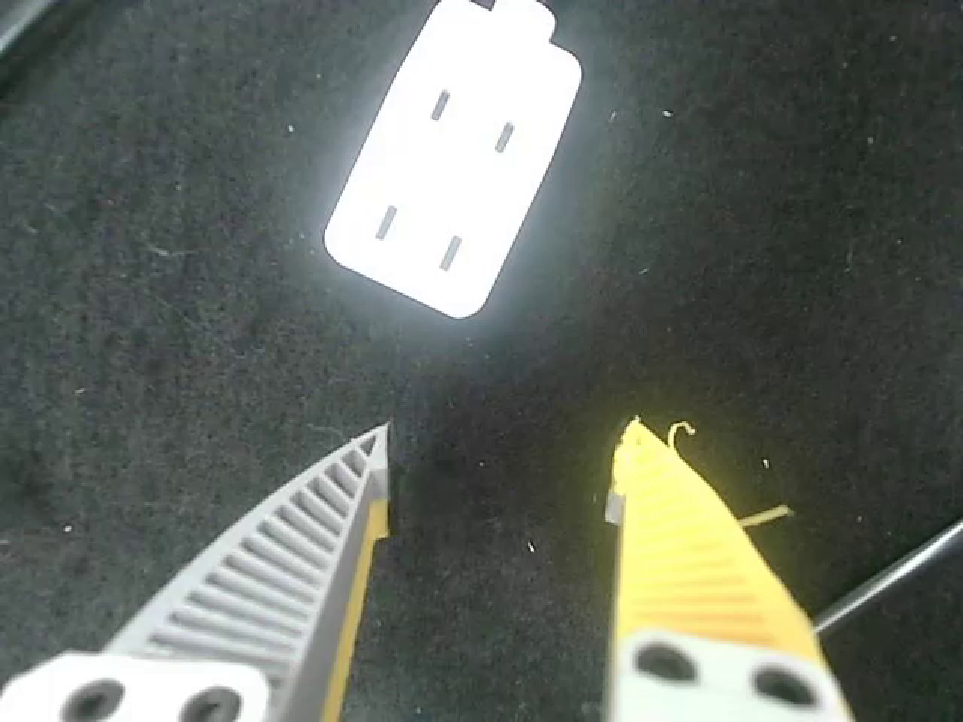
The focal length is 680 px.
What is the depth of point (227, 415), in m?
0.136
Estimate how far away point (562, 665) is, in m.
0.144
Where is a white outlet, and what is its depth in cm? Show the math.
Pixel: (453, 167)
Edge pixels: (380, 106), (540, 180)
Apparent span = √((540 - 380)² + (180 - 106)²) = 176 px
True span ≈ 2.8 cm
Distance from the camera = focal length × true span / apparent span = 680 × 2.8 / 176 = 10.8 cm
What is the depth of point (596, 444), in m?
0.139
